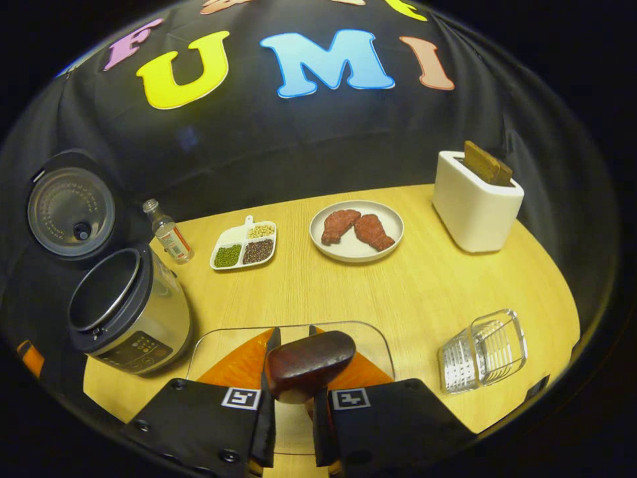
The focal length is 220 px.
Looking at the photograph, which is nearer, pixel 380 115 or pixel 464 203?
pixel 464 203

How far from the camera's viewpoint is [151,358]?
0.196 meters

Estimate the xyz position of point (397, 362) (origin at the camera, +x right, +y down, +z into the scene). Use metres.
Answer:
(0.119, 0.195, 0.238)

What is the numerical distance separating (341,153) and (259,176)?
0.263 metres

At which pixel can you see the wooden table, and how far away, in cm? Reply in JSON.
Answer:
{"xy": [401, 292], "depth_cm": 33.7}

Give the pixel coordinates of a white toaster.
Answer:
(477, 199)

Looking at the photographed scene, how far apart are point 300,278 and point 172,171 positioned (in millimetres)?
577

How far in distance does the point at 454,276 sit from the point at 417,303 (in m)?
0.105

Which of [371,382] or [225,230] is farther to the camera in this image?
[225,230]

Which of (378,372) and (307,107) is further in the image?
(307,107)

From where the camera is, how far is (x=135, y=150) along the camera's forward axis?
0.455 m

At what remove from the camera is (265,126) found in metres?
0.515

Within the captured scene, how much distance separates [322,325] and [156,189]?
0.723m

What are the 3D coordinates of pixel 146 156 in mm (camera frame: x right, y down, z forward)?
(-561, -327, 484)

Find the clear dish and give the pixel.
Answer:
(215, 345)

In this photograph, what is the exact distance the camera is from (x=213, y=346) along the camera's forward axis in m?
0.285

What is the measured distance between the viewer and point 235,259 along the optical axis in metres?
0.447

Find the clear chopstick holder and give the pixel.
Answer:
[484,352]

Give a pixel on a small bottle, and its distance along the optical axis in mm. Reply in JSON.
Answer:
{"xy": [168, 232], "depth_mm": 424}

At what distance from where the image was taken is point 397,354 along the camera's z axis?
0.816ft

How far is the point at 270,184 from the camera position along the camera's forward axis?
633 millimetres

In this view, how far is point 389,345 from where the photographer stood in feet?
0.864

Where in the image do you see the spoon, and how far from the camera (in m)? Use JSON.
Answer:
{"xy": [311, 362], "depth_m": 0.064}
